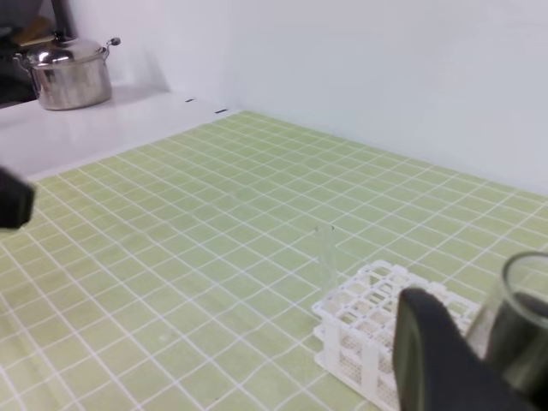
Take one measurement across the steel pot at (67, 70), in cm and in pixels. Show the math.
True size ≈ 18.2 cm
Opposite edges: (62, 110), (68, 40)
Apparent size = √((68 − 62)² + (110 − 40)²) = 70 px
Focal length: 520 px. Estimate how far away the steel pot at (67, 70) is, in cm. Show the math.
Depth = focal length × true size / apparent size = 520 × 18.2 / 70 = 135.2 cm
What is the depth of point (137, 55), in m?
1.514
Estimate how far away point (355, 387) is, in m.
0.452
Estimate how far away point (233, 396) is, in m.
0.464
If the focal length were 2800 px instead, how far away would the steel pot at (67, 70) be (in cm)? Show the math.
Depth = focal length × true size / apparent size = 2800 × 18.2 / 70 = 728.0 cm
